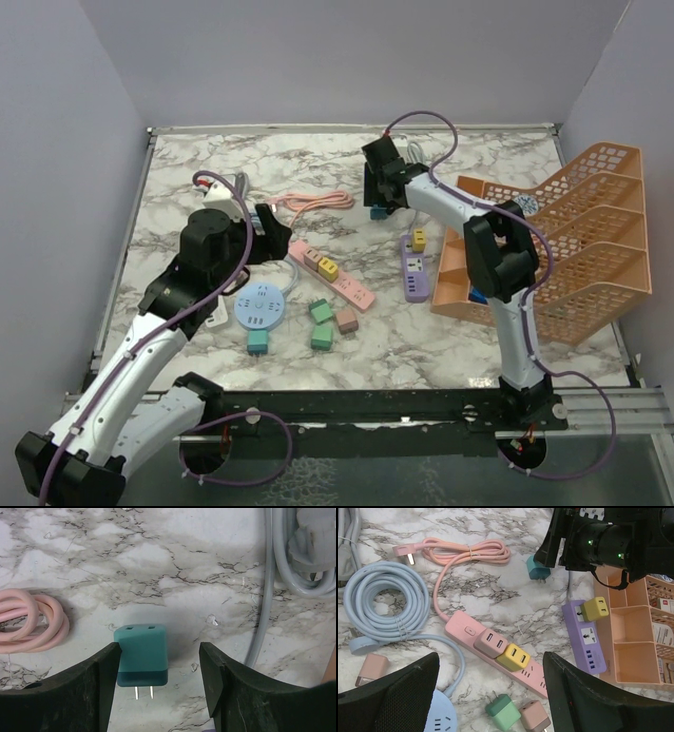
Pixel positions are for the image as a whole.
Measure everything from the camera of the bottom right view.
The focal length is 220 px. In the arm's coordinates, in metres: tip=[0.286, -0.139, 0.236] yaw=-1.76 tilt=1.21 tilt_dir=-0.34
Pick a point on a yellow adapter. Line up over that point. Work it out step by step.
Yellow adapter: pixel (514, 657)
Where the gripper would land: (442, 680)
Gap right in the image ≈ 0.091 m
Gap up in the image ≈ 0.031 m
Image right, in the arm's axes = (cos(yaw), sin(yaw)) = (cos(-1.76), sin(-1.76)) = (-0.188, -0.982)
Image up, in the arm's axes = (-sin(yaw), cos(yaw)) = (0.982, -0.188)
Move = gap right · image right + gap up · image up = 0.091 · (-0.188, -0.982) + 0.031 · (0.982, -0.188) = (0.013, -0.095) m
Target = tip + move = (0.286, -0.139) + (0.013, -0.095) = (0.299, -0.234) m
Length of the move = √(0.013² + (-0.095)²) = 0.096 m
Lined up before the move (within 0.02 m)? 0.096 ≥ 0.02, so no
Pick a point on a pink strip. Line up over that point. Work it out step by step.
Pink strip: pixel (462, 624)
Where the gripper would land: (442, 680)
Gap right in the image ≈ 0.020 m
Gap up in the image ≈ 0.088 m
Image right, in the arm's axes = (cos(yaw), sin(yaw)) = (cos(-1.76), sin(-1.76)) = (-0.188, -0.982)
Image up, in the arm's axes = (-sin(yaw), cos(yaw)) = (0.982, -0.188)
Move = gap right · image right + gap up · image up = 0.020 · (-0.188, -0.982) + 0.088 · (0.982, -0.188) = (0.083, -0.036) m
Target = tip + move = (0.286, -0.139) + (0.083, -0.036) = (0.369, -0.175) m
Length of the move = √(0.083² + (-0.036)²) = 0.090 m
Lined up before the move (within 0.02 m)? 0.090 ≥ 0.02, so no
